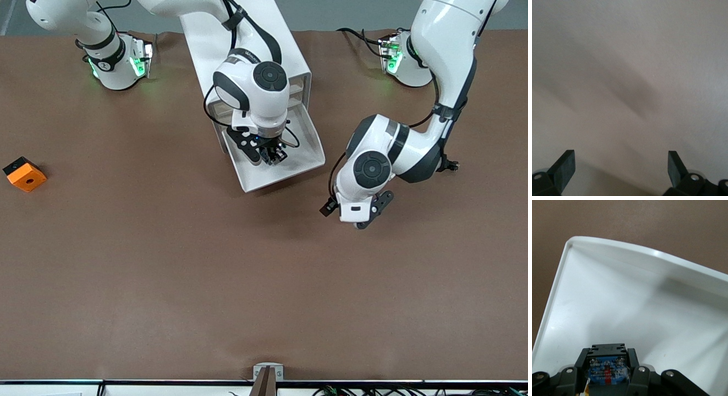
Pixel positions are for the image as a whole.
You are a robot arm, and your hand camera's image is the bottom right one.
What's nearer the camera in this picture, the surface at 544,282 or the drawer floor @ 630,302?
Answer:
The drawer floor @ 630,302.
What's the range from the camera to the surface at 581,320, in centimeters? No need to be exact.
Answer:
17 cm.
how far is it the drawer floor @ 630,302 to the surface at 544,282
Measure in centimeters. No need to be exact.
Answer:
15 cm.
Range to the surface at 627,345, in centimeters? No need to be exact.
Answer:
17 cm.
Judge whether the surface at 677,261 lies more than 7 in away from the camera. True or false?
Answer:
False.
